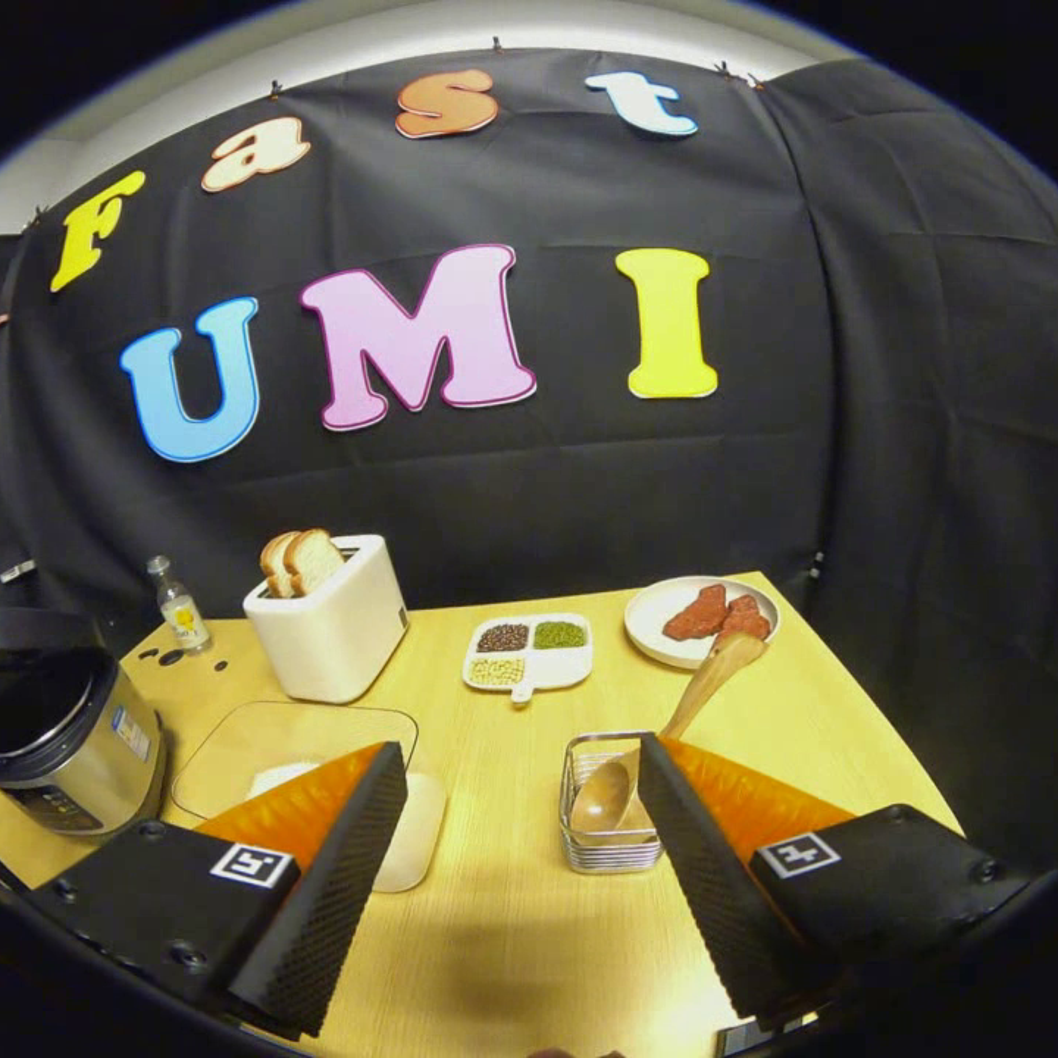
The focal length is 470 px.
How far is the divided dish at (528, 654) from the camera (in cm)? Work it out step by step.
Actual size ≈ 15.6 cm
Edge pixels: (464, 665), (594, 654)
Apparent size = √((594 - 464)² + (665 - 654)²) = 130 px
Depth = focal length × actual size / apparent size = 470 × 15.6 / 130 = 56.4 cm
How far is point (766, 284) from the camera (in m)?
0.662
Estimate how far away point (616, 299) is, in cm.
67.2
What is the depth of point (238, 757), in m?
0.413
